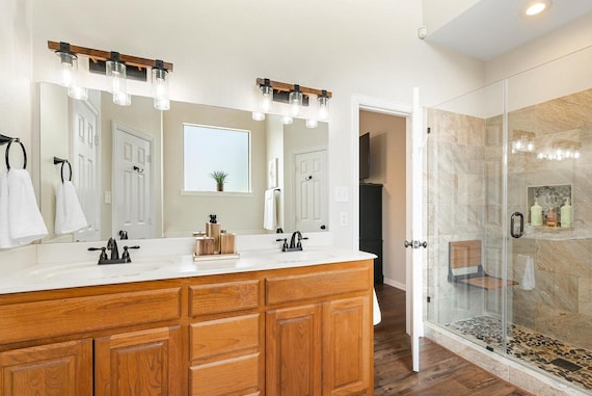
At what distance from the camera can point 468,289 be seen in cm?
291

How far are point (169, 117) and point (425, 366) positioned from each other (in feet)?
8.22

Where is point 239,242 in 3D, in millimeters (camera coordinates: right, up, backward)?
(-383, -307, -2085)

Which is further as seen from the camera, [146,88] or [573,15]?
[573,15]

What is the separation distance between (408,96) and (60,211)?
2.72 m

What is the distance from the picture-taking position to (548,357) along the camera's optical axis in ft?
7.07

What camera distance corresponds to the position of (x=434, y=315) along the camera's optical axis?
2.81 m

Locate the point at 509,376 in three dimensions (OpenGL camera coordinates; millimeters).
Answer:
(1441, -1205, -1961)

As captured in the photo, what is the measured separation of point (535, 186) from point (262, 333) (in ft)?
8.83

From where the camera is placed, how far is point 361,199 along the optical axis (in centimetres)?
435

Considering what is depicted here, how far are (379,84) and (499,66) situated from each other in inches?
62.3

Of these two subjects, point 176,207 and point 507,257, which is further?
point 507,257

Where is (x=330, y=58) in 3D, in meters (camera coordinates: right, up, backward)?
(0.28, 1.10, -2.40)

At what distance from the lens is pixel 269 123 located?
2210 mm

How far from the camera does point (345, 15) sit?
2.46m

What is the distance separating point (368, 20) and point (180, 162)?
195 centimetres

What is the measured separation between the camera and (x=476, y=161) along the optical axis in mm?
2924

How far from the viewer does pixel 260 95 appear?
7.17 ft

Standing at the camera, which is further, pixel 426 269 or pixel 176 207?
pixel 426 269

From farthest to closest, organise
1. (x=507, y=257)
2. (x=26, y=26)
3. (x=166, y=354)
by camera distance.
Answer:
(x=507, y=257), (x=26, y=26), (x=166, y=354)

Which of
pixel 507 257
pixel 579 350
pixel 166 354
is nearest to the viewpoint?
pixel 166 354

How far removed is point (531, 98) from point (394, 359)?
8.32 ft

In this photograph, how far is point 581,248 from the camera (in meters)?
2.37
